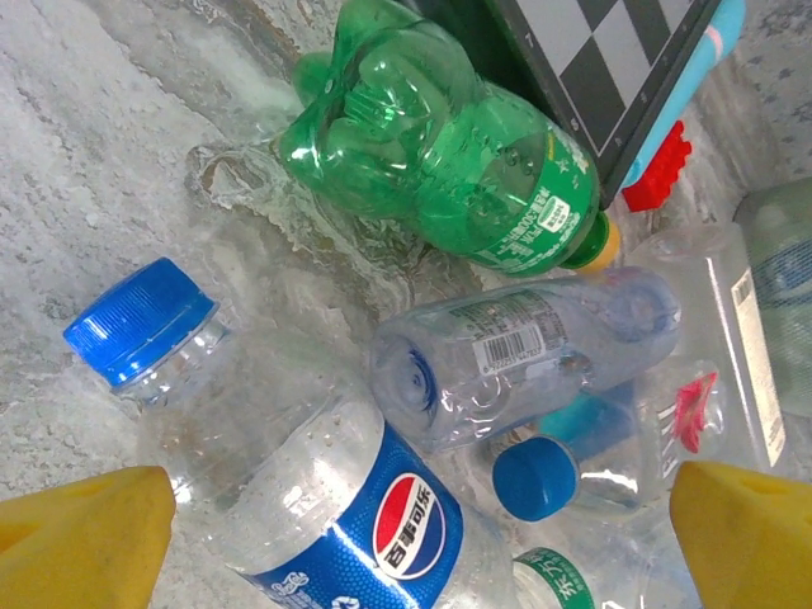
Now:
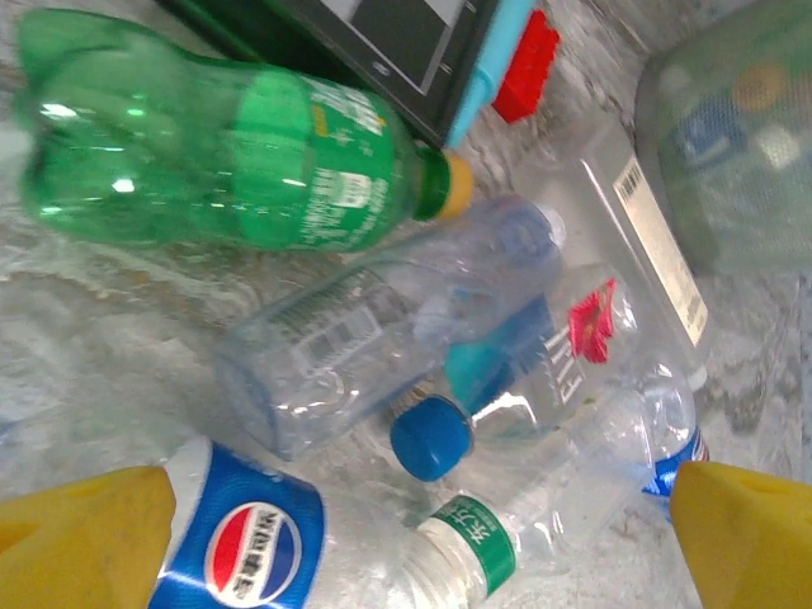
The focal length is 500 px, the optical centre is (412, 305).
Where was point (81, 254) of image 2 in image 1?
[290, 206]
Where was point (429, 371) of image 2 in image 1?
[562, 406]
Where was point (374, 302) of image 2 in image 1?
[543, 323]
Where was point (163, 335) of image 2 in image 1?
[330, 302]
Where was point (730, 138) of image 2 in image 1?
out of view
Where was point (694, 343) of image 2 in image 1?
[772, 463]
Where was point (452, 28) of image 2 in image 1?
[626, 110]
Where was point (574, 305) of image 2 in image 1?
[683, 385]
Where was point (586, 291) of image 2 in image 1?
[693, 376]
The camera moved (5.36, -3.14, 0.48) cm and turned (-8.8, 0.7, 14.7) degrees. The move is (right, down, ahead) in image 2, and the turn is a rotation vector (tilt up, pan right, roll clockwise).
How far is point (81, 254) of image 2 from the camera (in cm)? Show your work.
Match in image 1: (290, 206)
Lens distortion: small
Corrected for the turn = (290, 206) rotated by (8.8, -0.7, -14.7) degrees = (247, 161)
Disparity in x = 247 - 81 = 166 px
Pixels from centre = 247 - 412 = -165 px
Depth = (focal length · move right - pixels from centre · move ahead) / disparity = (500 · 5.36 - (-165) · 0.48) / 166 = (2680 - (-79.2)) / 166 = 2759.2 / 166 = 16.6 cm
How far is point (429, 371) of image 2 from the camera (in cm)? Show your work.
Match in image 1: (562, 406)
Lens distortion: small
Corrected for the turn = (562, 406) rotated by (8.8, -0.7, -14.7) degrees = (564, 289)
Disparity in x = 564 - 429 = 135 px
Pixels from centre = 564 - 412 = 152 px
Depth = (focal length · move right - pixels from centre · move ahead) / disparity = (500 · 5.36 - 152 · 0.48) / 135 = (2680 - 72.96) / 135 = 2607.04 / 135 = 19.3 cm
